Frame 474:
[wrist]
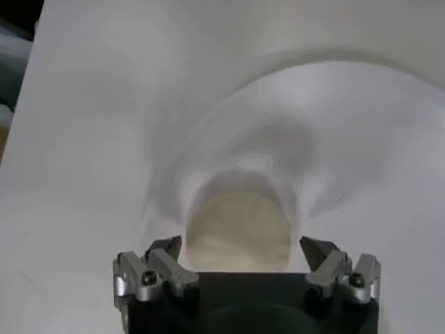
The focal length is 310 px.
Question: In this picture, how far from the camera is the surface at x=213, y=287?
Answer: 150 millimeters

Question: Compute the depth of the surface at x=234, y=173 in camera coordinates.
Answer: 251 millimeters

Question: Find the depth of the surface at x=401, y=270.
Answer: 255 millimeters

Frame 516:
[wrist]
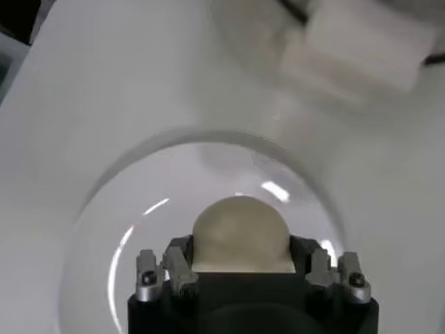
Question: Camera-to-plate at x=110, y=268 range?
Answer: 344 millimeters

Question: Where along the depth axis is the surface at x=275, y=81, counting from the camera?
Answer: 392 millimeters

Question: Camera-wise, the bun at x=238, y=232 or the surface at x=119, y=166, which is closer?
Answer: the bun at x=238, y=232

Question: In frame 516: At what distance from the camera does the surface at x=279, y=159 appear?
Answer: 387 millimeters

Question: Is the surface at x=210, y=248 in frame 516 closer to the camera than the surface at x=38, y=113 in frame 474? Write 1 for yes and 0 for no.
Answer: 1

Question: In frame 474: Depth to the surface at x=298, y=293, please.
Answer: 143 millimeters

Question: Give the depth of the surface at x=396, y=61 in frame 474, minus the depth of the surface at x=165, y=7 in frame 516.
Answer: -110 millimeters

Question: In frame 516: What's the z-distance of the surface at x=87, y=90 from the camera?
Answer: 360 millimeters

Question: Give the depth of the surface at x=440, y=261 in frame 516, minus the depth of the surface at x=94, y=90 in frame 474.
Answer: 145 millimeters

